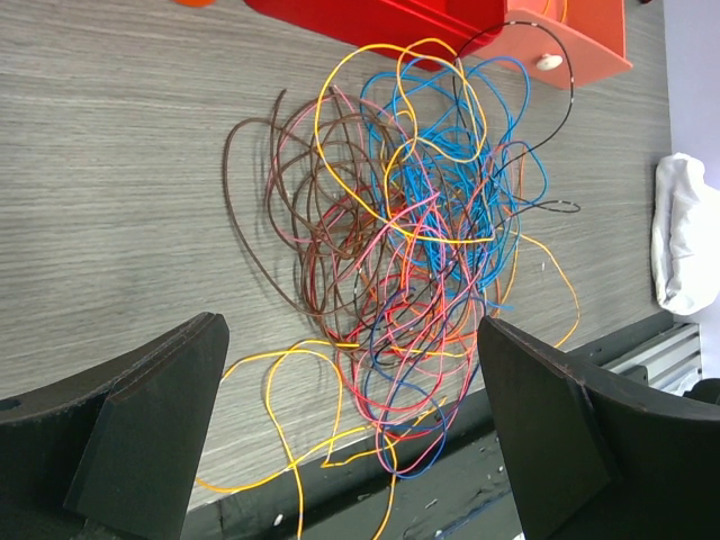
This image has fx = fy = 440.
Compute the norm of the vector from point column 354, row 188 to point column 684, row 99. [inches] -> 24.7 inches
how far away is point column 601, row 440 from the camera in this shot
[inches] -> 3.0 inches
From the camera's viewpoint, is point column 354, row 188 closer in than point column 684, row 99? Answer yes or no. -> yes
camera to point column 163, row 143 distance pls
[inches] -> 9.3 inches
